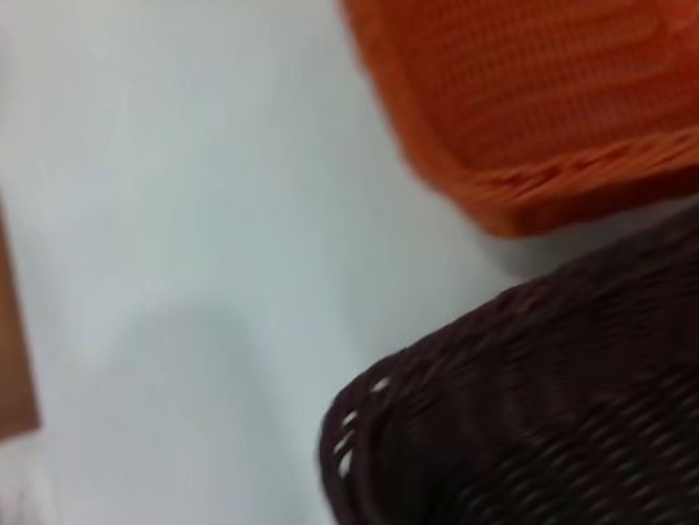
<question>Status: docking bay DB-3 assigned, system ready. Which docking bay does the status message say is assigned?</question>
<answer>DB-3</answer>
<question>closer to camera: the spot @ 564,444 or the orange basket @ 550,64? Tell me briefly.</question>
<answer>The spot @ 564,444, I think.</answer>
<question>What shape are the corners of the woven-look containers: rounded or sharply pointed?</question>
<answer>Rounded corners</answer>
<question>Please report the distance between the lens and pixel 309,289. Give it in centimeters. Tell me briefly.</question>
<answer>I'd estimate 40.8 cm.</answer>
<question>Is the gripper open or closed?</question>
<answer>It can't be told, because no gripper fingers are clearly visible in the photo.</answer>
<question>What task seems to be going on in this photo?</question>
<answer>The camera is hovering over baskets on a pale surface, but no particular task is clear.</answer>
<question>Pixel 136,380 is how far from the camera in centimeters? Tell me briefly.</question>
<answer>About 39.9 cm.</answer>
